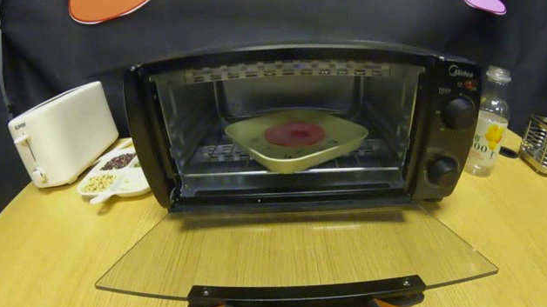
The depth gap between the spot at pixel (x=518, y=180) and the farther spot at pixel (x=68, y=173) is 8 centimeters.
The range from the camera to the pale plate at (x=296, y=139) is 31 centimeters.
The camera depth at the bottle at (x=490, y=122) is 29 centimeters.
From the viewpoint of this photo, the spot at pixel (x=377, y=49) is 20 centimeters away.
Comparing how far the spot at pixel (x=523, y=82) and the spot at pixel (x=534, y=241) are from the camera, the nearer is the spot at pixel (x=534, y=241).
Of the spot at pixel (x=428, y=152) and the spot at pixel (x=225, y=179), nearest the camera position is the spot at pixel (x=428, y=152).
